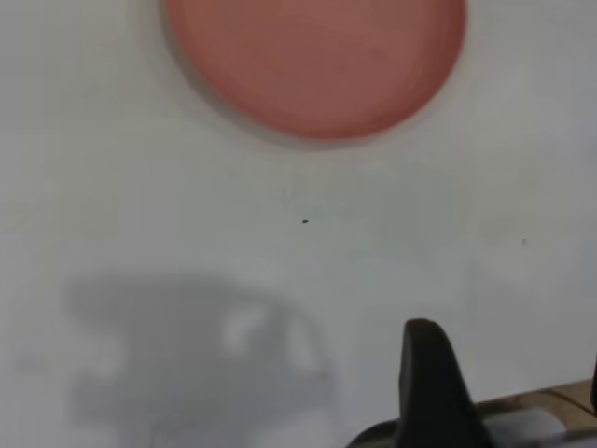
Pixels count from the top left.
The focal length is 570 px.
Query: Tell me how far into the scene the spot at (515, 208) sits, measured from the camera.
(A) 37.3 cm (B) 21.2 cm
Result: (A)
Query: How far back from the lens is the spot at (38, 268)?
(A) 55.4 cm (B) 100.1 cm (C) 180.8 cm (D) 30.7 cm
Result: (D)
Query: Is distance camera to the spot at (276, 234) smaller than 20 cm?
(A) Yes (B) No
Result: (B)
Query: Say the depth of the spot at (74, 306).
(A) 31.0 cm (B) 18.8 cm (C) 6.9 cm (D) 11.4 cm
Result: (A)
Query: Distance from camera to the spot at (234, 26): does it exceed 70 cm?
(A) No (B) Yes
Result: (A)
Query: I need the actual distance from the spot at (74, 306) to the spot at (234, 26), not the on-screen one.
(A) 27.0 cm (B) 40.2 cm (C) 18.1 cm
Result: (C)
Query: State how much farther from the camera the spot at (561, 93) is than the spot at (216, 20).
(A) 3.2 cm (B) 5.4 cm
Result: (B)
